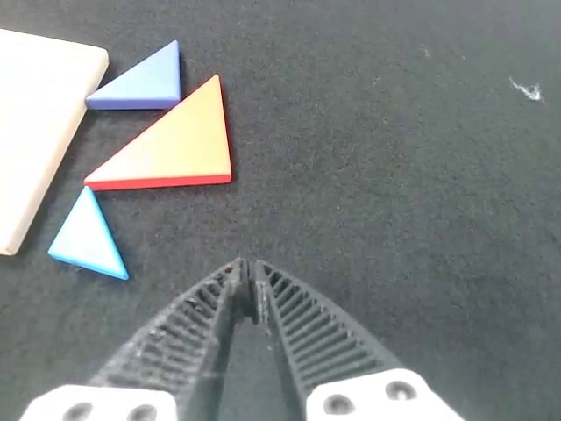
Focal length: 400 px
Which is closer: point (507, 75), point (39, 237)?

point (39, 237)

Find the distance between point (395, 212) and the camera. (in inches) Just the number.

8.0

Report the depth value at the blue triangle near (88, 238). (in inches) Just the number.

6.6

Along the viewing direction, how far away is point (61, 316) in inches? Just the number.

6.3

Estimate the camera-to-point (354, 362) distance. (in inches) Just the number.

3.3

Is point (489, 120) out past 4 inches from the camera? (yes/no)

yes

